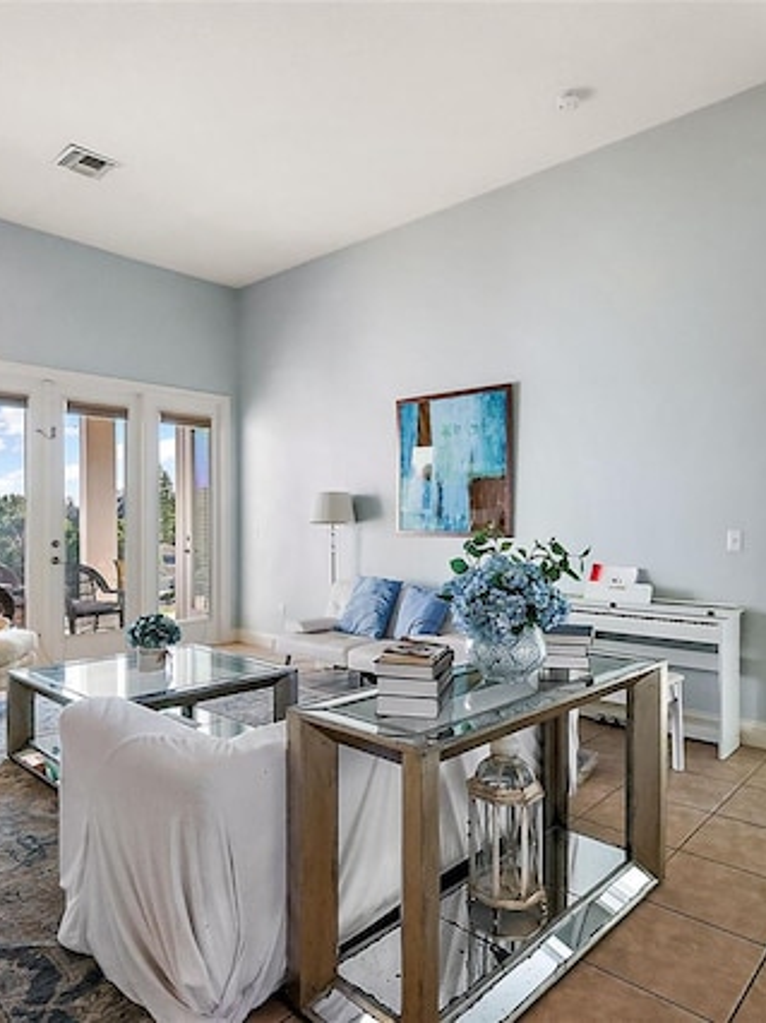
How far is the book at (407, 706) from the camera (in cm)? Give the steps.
Edges: (376, 705), (440, 709)
Physical size ~ 15.6 cm
Size in pixels = sqrt((440 - 376)**2 + (709 - 705)**2) = 64 px
Focal length ~ 690 px
Distance from the camera = focal length * physical size / size in pixels = 690 * 15.6 / 64 = 168.2 cm
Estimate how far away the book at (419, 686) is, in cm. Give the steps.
Edges: (376, 683), (451, 681)
Physical size ~ 18.3 cm
Size in pixels = sqrt((451 - 376)**2 + (683 - 681)**2) = 75 px
Distance from the camera = focal length * physical size / size in pixels = 690 * 18.3 / 75 = 168.4 cm
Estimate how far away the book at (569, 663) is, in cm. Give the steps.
Edges: (544, 662), (590, 664)
Physical size ~ 14.2 cm
Size in pixels = sqrt((590 - 544)**2 + (664 - 662)**2) = 46 px
Distance from the camera = focal length * physical size / size in pixels = 690 * 14.2 / 46 = 213.0 cm
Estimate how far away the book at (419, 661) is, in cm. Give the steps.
Edges: (375, 661), (453, 663)
Physical size ~ 19.2 cm
Size in pixels = sqrt((453 - 375)**2 + (663 - 661)**2) = 78 px
Distance from the camera = focal length * physical size / size in pixels = 690 * 19.2 / 78 = 169.8 cm
